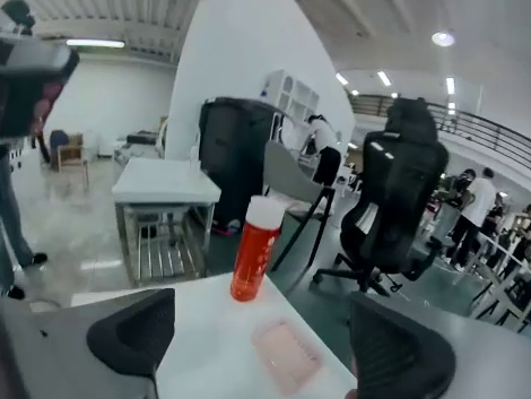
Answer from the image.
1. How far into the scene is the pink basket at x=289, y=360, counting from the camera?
23.0 centimeters
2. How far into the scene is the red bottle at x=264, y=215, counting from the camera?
24.5 centimeters
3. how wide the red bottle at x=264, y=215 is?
5.1 centimeters
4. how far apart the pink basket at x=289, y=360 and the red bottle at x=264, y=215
25.1 centimeters
